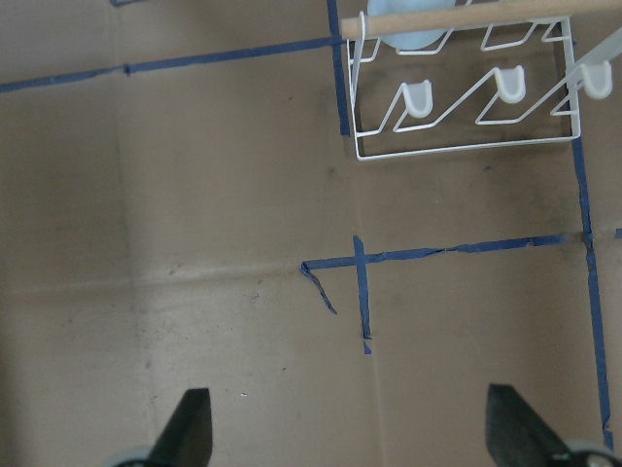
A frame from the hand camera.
the surface at (157, 239) distance from lens: 49.9 centimetres
the surface at (289, 89) camera distance: 49.1 centimetres
the surface at (249, 341) to the surface at (137, 102) straight line: 29.1 centimetres
the surface at (249, 341) distance to camera: 49.3 centimetres
the surface at (548, 254) range from camera: 47.4 centimetres
viewer distance to the surface at (32, 333): 50.8 centimetres
